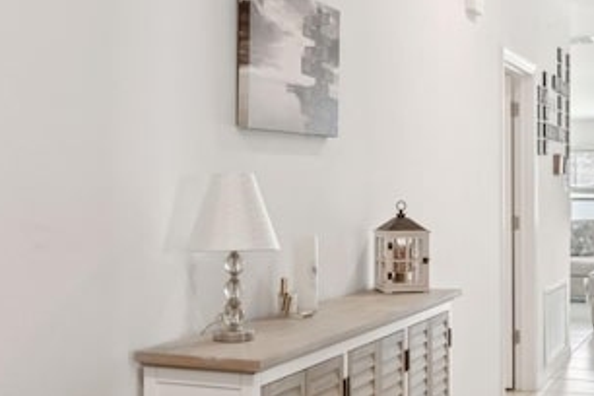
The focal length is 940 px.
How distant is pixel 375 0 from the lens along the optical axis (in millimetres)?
3370

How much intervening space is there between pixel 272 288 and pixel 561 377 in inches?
167

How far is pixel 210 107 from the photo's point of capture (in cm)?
236

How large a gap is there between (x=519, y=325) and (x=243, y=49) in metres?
3.89

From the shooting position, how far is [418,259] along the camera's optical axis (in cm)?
325

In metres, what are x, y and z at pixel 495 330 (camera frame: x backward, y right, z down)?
(-4.89, 1.05, 0.70)

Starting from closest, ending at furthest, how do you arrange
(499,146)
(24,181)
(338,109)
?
(24,181) → (338,109) → (499,146)

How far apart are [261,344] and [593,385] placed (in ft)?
14.9

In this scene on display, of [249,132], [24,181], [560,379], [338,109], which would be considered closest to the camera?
[24,181]

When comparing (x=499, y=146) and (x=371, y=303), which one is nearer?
(x=371, y=303)

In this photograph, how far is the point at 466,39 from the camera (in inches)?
175

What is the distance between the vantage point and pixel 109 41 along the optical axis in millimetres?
2011

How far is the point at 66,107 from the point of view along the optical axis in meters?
1.89

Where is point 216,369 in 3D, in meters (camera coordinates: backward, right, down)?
(-1.96, -0.17, 0.36)

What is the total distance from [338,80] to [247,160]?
634 mm

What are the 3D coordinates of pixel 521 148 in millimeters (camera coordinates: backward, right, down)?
(-5768, 1394, -308)

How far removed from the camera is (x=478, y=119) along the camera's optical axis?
4664 mm

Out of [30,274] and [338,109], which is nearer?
[30,274]

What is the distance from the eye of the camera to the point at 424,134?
3.88 meters

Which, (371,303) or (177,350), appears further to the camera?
(371,303)

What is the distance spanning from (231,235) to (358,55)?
4.34 ft

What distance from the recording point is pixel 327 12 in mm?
2906

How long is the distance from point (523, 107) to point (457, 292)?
2.76 metres
